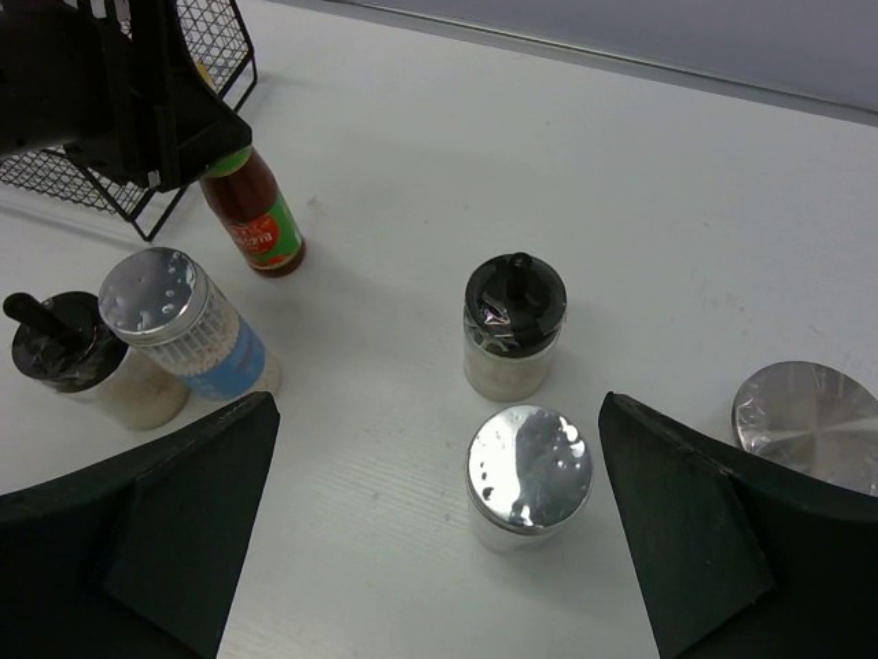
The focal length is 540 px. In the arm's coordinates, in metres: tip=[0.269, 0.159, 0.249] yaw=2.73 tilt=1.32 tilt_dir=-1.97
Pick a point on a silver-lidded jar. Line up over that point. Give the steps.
Silver-lidded jar: pixel (528, 474)
Spot straight below the gripper: (460, 521)
Error right in the picture ≈ 0.034 m
Error up in the picture ≈ 0.002 m
Picture right, in the arm's axes = (cos(yaw), sin(yaw)) = (cos(2.73), sin(2.73)) = (-0.916, 0.400)
Picture up, in the arm's axes = (-sin(yaw), cos(yaw)) = (-0.400, -0.916)
Move = error right * picture right + error up * picture up = 0.034 * (-0.916, 0.400) + 0.002 * (-0.400, -0.916) = (-0.032, 0.012) m
Goal = tip + move = (0.269, 0.159) + (-0.032, 0.012) = (0.237, 0.171) m
Distance to move = sqrt((-0.032)^2 + 0.012^2) = 0.034 m
Already lined up (within 0.02 m)? 0.034 >= 0.02, so no
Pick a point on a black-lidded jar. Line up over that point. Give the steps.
Black-lidded jar: pixel (512, 323)
Spot straight below the gripper: (460, 521)
Error right in the picture ≈ 0.035 m
Error up in the picture ≈ 0.096 m
Picture right, in the arm's axes = (cos(yaw), sin(yaw)) = (cos(2.73), sin(2.73)) = (-0.916, 0.400)
Picture up, in the arm's axes = (-sin(yaw), cos(yaw)) = (-0.400, -0.916)
Move = error right * picture right + error up * picture up = 0.035 * (-0.916, 0.400) + 0.096 * (-0.400, -0.916) = (-0.070, -0.074) m
Goal = tip + move = (0.269, 0.159) + (-0.070, -0.074) = (0.199, 0.085) m
Distance to move = sqrt((-0.070)^2 + (-0.074)^2) = 0.102 m
Already lined up (within 0.02 m)? 0.102 >= 0.02, so no
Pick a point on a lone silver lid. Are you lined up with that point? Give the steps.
Lone silver lid: pixel (805, 426)
Spot straight below the gripper: (460, 521)
Error right in the picture ≈ 0.157 m
Error up in the picture ≈ 0.018 m
Picture right, in the arm's axes = (cos(yaw), sin(yaw)) = (cos(2.73), sin(2.73)) = (-0.916, 0.400)
Picture up, in the arm's axes = (-sin(yaw), cos(yaw)) = (-0.400, -0.916)
Move = error right * picture right + error up * picture up = 0.157 * (-0.916, 0.400) + 0.018 * (-0.400, -0.916) = (-0.151, 0.046) m
Goal = tip + move = (0.269, 0.159) + (-0.151, 0.046) = (0.118, 0.205) m
Distance to move = sqrt((-0.151)^2 + 0.046^2) = 0.158 m
Lined up (within 0.02 m)? 0.158 >= 0.02, so no
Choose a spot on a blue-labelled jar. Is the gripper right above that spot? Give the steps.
Blue-labelled jar: pixel (179, 323)
Spot straight below the gripper: (460, 521)
Error right in the picture ≈ -0.148 m
Error up in the picture ≈ 0.087 m
Picture right, in the arm's axes = (cos(yaw), sin(yaw)) = (cos(2.73), sin(2.73)) = (-0.916, 0.400)
Picture up, in the arm's axes = (-sin(yaw), cos(yaw)) = (-0.400, -0.916)
Move = error right * picture right + error up * picture up = -0.148 * (-0.916, 0.400) + 0.087 * (-0.400, -0.916) = (0.101, -0.139) m
Goal = tip + move = (0.269, 0.159) + (0.101, -0.139) = (0.370, 0.020) m
Distance to move = sqrt(0.101^2 + (-0.139)^2) = 0.172 m
Lined up (within 0.02 m)? 0.172 >= 0.02, so no
